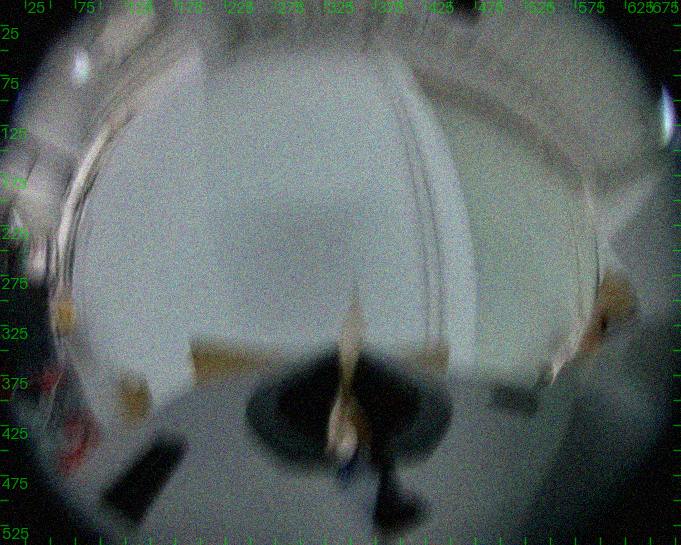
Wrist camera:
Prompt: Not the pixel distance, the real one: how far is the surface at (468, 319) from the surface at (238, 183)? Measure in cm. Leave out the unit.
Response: 67.4

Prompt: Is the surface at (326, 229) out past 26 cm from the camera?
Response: Yep

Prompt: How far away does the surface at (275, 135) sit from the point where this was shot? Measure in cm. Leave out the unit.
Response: 37.0

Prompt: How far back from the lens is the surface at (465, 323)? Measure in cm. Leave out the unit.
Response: 31.1

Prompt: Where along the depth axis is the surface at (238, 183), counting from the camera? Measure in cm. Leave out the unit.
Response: 35.4

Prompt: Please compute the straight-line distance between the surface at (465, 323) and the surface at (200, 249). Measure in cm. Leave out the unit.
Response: 68.1

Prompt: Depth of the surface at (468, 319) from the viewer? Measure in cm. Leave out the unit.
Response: 31.2

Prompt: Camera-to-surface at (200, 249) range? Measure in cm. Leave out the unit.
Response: 33.7

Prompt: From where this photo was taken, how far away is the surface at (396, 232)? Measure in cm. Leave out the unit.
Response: 35.7

